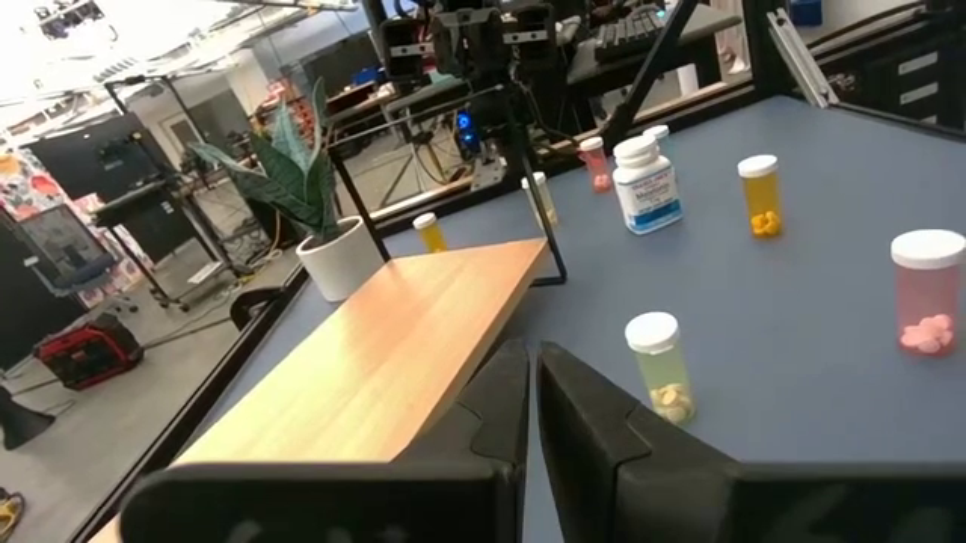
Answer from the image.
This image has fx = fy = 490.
If the hand keeps moving straight where it points, how far until the fingertips are level with the pink bottle at pixel (927, 249), in millimetres?

~170 mm

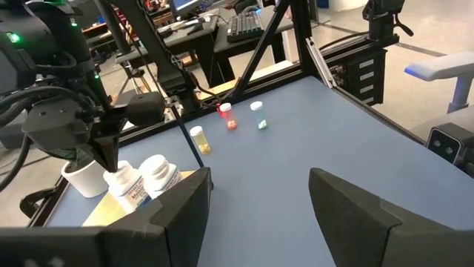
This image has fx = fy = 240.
If the hand keeps moving straight where it points, how far until the fingertips are level with the white bottle at pixel (161, 175), in millimetres?

~191 mm

